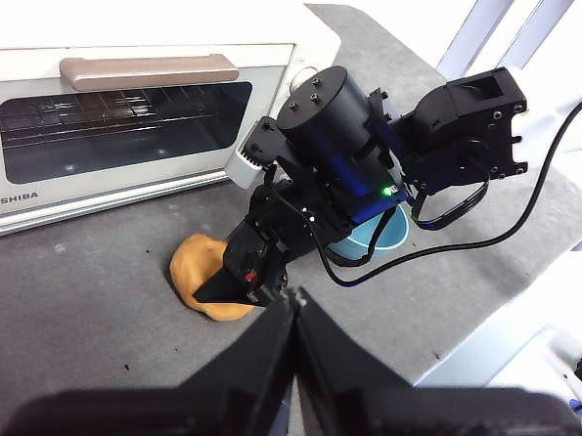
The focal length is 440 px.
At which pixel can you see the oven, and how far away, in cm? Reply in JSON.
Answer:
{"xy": [121, 124], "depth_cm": 39.1}

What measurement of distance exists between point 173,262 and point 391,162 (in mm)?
220

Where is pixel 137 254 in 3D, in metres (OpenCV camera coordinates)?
(-0.154, 0.037, 0.449)

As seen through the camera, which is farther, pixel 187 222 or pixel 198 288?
pixel 187 222

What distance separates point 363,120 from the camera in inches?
11.91

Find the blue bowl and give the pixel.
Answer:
(386, 234)

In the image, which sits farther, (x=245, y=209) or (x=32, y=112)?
(x=245, y=209)

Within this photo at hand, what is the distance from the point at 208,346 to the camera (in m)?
0.409

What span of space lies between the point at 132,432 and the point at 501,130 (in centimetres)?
29.9

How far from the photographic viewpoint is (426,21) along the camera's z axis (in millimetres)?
1505

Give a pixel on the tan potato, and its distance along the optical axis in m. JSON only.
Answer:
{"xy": [194, 269], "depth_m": 0.401}

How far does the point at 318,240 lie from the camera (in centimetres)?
35.9

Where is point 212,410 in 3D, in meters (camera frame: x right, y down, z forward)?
(-0.009, 0.023, 0.054)

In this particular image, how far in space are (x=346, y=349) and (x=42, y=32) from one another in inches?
12.32

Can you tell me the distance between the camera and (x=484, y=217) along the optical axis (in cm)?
70.5

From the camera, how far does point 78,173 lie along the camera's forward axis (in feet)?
1.322

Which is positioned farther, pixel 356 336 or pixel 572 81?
pixel 356 336

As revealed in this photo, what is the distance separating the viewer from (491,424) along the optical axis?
0.051m

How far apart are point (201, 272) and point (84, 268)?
0.114m

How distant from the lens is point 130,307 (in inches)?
16.12
